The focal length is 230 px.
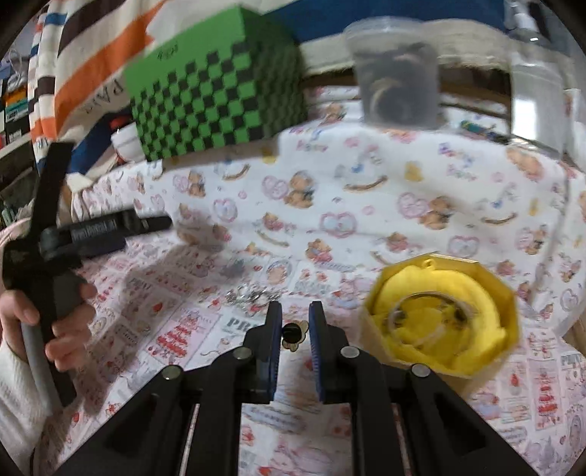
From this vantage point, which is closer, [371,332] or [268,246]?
[371,332]

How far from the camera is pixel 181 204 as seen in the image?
0.289 meters

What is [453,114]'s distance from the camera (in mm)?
201

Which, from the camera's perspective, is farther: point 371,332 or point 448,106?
point 448,106

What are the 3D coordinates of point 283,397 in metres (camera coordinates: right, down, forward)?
(-0.006, 0.108, 0.131)

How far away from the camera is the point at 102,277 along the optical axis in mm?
290

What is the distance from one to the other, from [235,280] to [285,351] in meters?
0.110

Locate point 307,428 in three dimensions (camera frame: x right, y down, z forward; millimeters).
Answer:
(9, 118, 109)

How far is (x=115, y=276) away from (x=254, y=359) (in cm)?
33.6

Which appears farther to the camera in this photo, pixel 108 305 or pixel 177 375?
pixel 108 305

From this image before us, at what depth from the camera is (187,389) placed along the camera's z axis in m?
0.061

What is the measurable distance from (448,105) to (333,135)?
0.172 m

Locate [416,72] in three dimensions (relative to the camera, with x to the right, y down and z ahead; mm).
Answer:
(103, -141, 139)

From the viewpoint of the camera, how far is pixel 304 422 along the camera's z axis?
0.372 ft

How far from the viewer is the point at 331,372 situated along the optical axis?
2.75 inches

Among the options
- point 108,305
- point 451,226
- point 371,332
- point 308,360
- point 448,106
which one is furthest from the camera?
point 108,305

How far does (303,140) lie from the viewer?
0.633ft

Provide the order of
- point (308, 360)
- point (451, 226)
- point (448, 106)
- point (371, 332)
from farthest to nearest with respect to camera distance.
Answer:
point (448, 106) → point (451, 226) → point (308, 360) → point (371, 332)

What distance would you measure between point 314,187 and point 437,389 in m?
0.191

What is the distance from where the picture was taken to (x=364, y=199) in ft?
0.665

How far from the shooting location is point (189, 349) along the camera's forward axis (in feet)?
0.568

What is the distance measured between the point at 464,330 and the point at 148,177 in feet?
1.334
